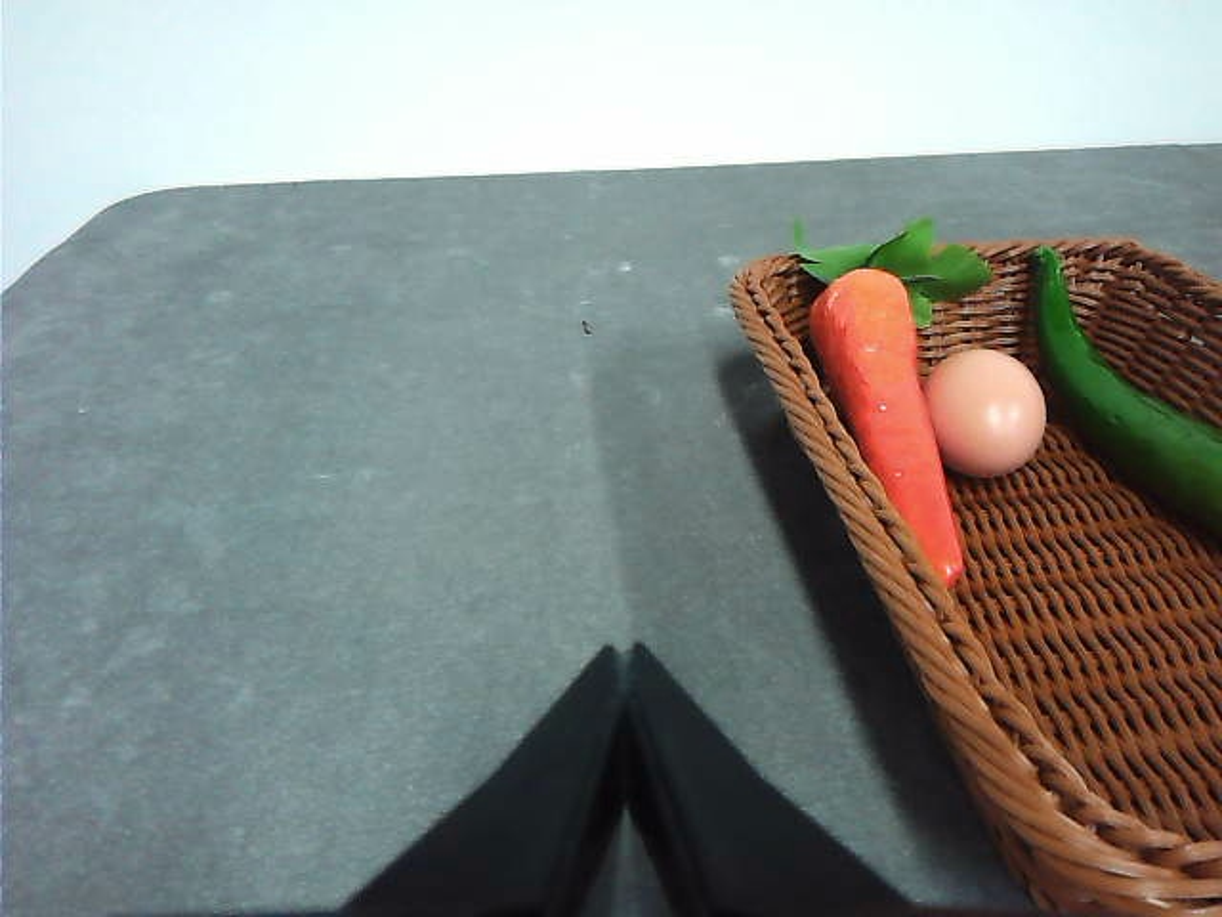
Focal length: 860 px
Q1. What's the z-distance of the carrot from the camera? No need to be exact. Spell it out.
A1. twelve inches

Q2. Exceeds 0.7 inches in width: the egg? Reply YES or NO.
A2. YES

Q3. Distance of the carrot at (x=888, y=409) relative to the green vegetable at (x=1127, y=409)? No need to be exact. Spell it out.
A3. four inches

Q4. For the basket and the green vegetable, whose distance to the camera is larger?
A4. the green vegetable

